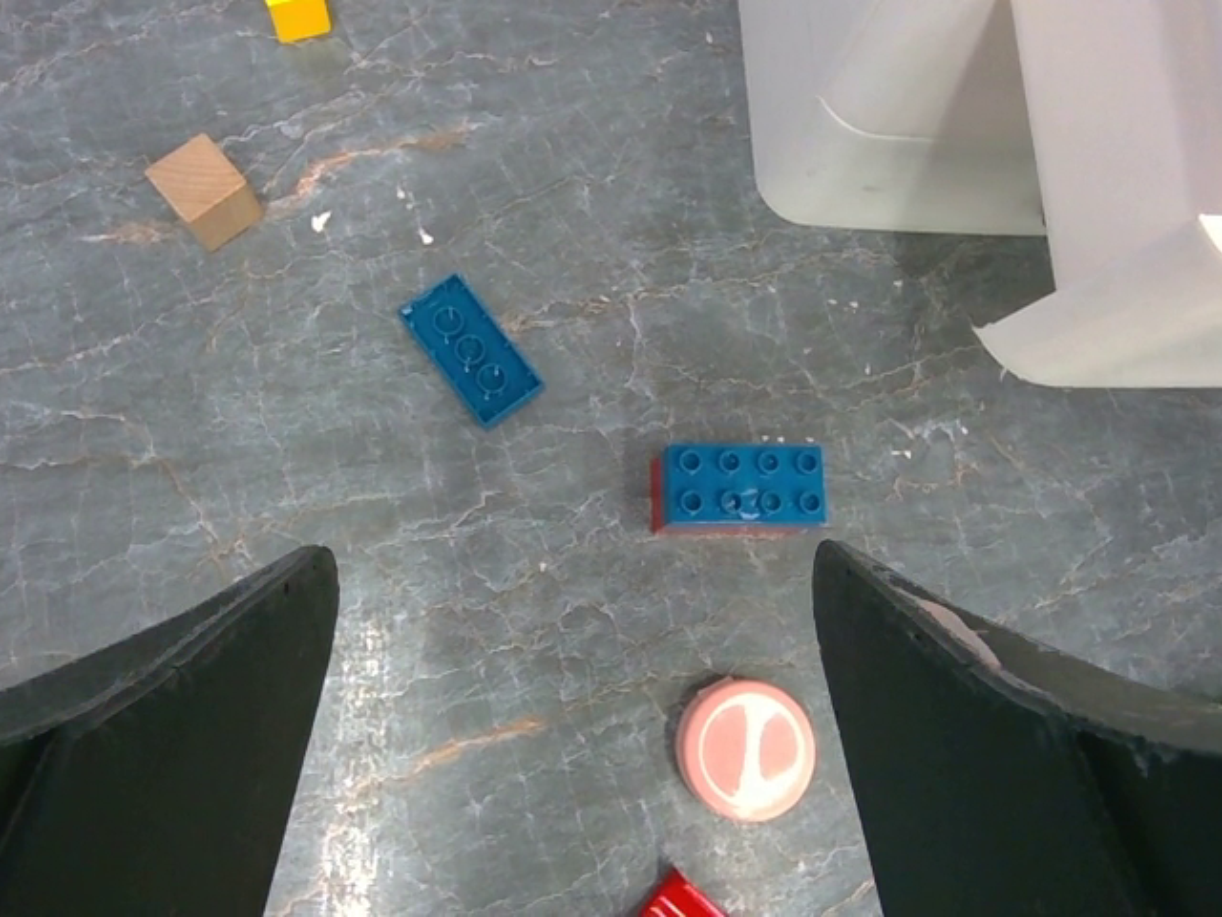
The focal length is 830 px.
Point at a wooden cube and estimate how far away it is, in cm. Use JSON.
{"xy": [195, 176], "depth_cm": 33.8}
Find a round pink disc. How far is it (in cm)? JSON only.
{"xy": [745, 744], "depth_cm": 32.9}
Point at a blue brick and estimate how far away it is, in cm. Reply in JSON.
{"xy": [487, 371], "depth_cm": 35.7}
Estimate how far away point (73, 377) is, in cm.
34.5
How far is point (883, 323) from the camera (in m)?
0.392
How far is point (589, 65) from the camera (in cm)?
40.2
